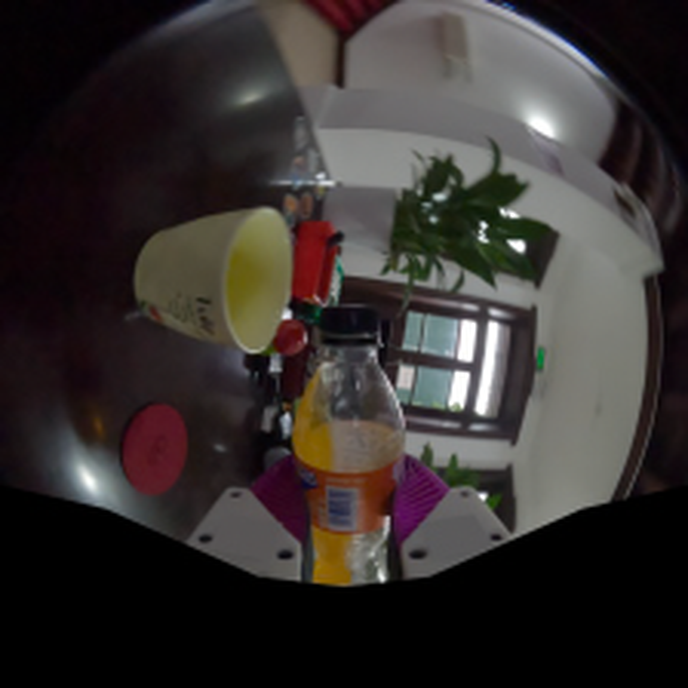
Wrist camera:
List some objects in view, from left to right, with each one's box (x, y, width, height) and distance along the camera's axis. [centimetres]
red round coaster: [123, 405, 64, 90], 17.6 cm
yellow paper cup: [135, 209, 157, 144], 12.0 cm
red container: [292, 221, 46, 83], 42.7 cm
window: [341, 276, 197, 166], 347.4 cm
green potted plant: [381, 138, 172, 172], 50.9 cm

